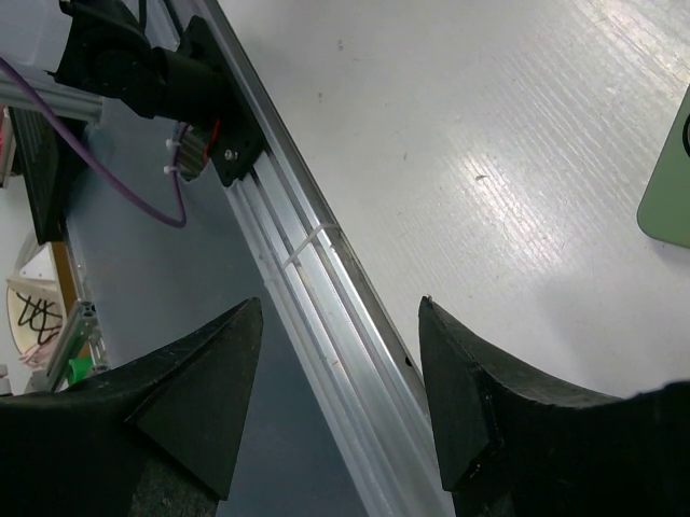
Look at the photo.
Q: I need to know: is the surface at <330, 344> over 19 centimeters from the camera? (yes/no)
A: yes
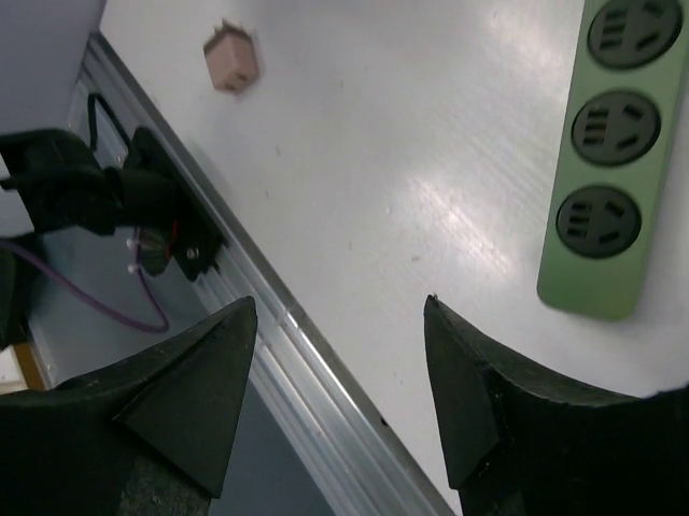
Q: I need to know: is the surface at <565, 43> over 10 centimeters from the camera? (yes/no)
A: yes
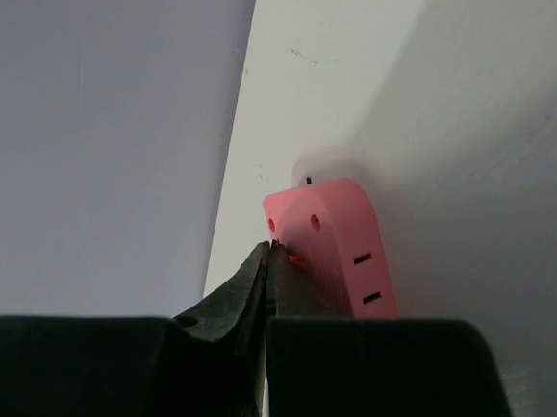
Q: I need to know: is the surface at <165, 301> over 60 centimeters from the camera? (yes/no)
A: no
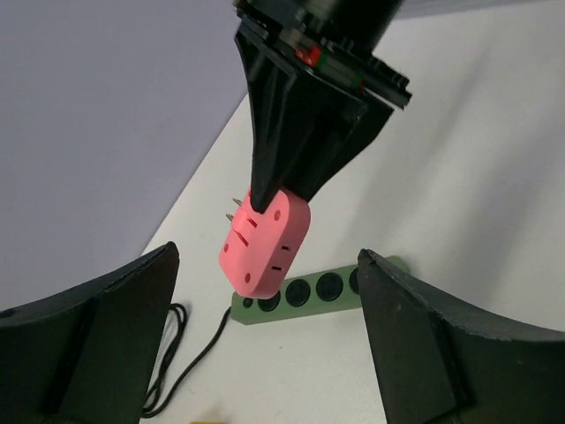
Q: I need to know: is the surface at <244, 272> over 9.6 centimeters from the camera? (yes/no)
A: yes
